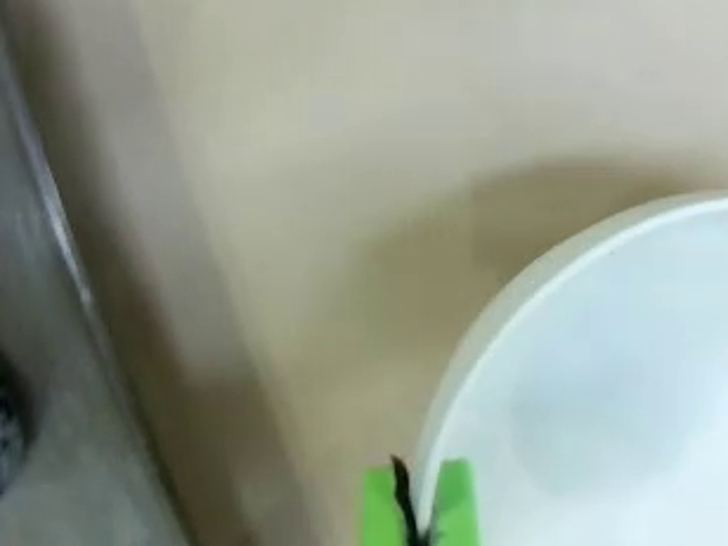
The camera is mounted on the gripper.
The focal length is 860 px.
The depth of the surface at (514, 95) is 19 centimetres.
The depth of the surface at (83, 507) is 20 centimetres.
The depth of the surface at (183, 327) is 20 centimetres.
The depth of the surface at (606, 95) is 19 centimetres.
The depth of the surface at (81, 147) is 18 centimetres.
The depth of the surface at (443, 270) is 20 centimetres.
